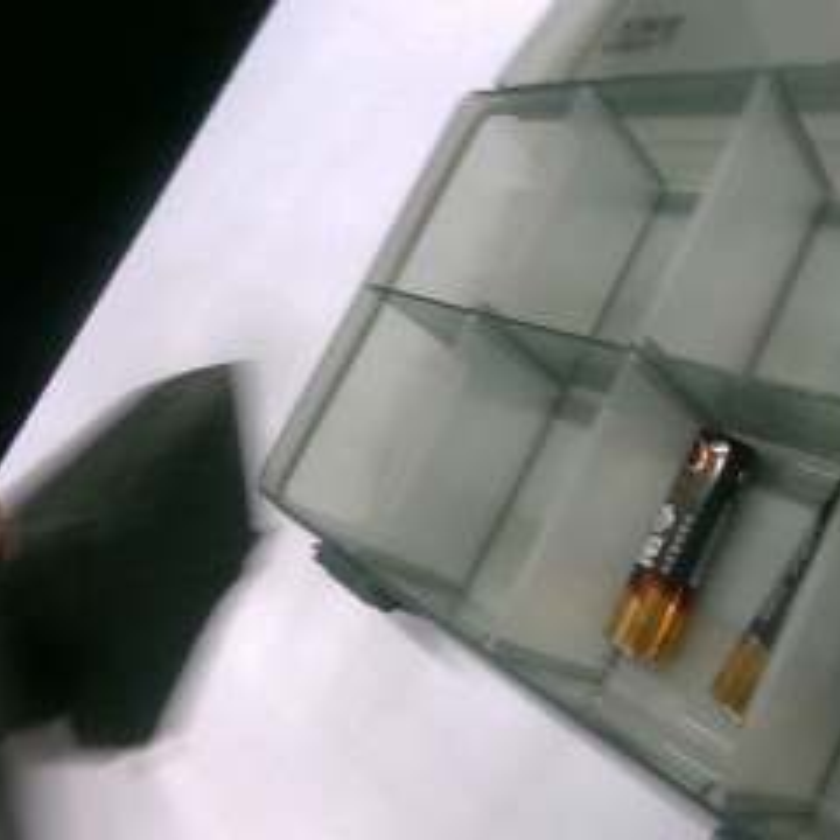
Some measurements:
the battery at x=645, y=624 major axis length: 5 centimetres
